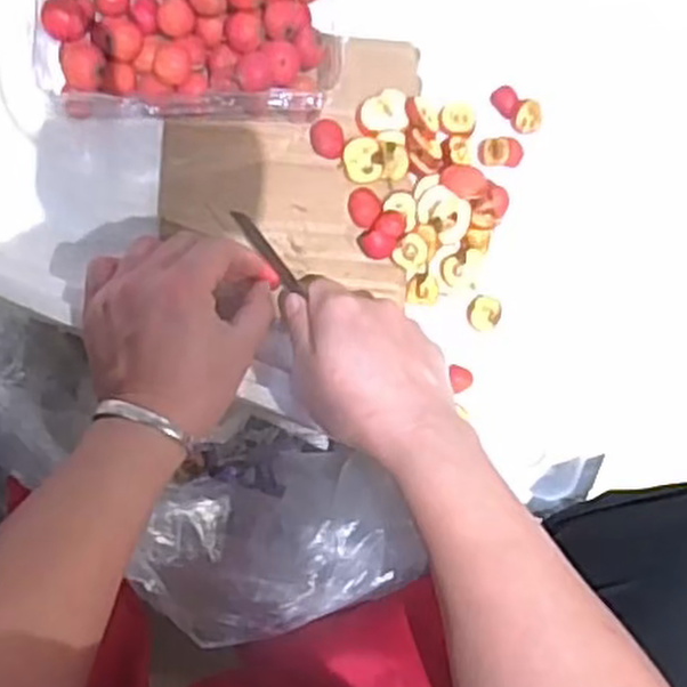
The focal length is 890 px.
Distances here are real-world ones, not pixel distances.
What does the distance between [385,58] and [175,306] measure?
21.4 cm

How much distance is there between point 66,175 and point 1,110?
4.9 centimetres

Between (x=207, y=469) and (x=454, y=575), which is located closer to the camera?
(x=454, y=575)

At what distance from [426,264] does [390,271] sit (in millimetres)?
21

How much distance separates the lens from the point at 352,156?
1.773 feet

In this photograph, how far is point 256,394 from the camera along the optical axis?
50.0 centimetres

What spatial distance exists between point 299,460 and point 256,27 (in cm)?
25.9

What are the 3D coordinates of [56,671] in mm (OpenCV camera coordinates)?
(-118, 136, 347)

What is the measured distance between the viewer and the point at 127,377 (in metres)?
0.448

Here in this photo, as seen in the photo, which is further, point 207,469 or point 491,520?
point 207,469

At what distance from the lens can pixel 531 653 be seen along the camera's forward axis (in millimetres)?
360

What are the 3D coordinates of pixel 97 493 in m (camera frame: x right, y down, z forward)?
(-0.113, 0.070, 0.398)

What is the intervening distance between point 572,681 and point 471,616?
0.171ft

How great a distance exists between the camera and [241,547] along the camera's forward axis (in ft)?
1.729

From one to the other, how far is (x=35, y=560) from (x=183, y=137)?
0.274 m

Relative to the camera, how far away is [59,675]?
0.350m

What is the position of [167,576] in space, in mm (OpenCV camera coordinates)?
(-106, 142, 517)

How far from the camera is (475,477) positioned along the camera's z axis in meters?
0.416

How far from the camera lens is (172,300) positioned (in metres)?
0.441

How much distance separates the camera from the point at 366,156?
539 millimetres
